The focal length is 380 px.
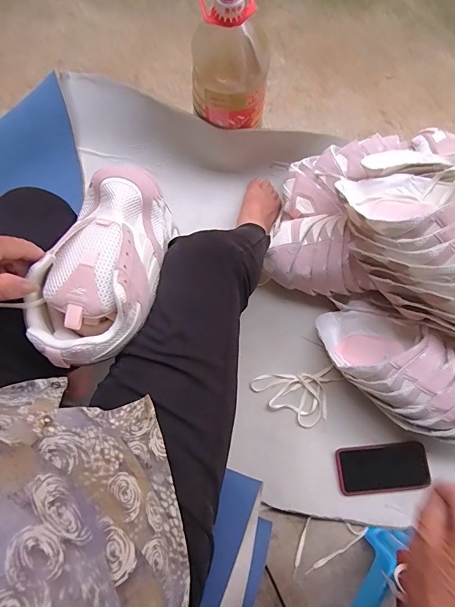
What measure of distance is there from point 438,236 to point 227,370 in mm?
354

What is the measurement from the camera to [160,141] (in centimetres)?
82.9

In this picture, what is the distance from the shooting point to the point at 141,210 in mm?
431

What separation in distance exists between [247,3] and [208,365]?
0.592 meters

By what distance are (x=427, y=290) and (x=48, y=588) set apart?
1.797ft

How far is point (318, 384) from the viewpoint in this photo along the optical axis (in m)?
0.744

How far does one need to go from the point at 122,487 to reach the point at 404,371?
47.5 centimetres

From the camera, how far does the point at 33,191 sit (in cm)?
45.4

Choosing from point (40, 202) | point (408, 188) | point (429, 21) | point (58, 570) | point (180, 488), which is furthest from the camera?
point (429, 21)

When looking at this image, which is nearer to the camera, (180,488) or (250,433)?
(180,488)

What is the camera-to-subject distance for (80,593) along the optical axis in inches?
7.13

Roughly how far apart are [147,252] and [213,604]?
1.280 feet

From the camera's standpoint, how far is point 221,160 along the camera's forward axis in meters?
0.839

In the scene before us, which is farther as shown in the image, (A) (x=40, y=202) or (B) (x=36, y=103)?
(B) (x=36, y=103)

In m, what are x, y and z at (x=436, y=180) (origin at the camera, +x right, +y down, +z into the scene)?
(0.335, -0.197, 0.603)

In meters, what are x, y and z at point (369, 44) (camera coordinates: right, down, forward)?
(0.384, -0.698, 1.013)

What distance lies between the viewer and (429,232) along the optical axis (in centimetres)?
52.4

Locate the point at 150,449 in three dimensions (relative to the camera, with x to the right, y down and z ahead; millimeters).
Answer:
(-70, 133, 342)

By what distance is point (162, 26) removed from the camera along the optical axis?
1003 mm

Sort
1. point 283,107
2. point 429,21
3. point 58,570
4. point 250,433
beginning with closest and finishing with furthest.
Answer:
point 58,570 → point 250,433 → point 283,107 → point 429,21

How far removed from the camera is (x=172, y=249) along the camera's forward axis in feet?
1.522

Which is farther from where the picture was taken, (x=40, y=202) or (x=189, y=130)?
(x=189, y=130)
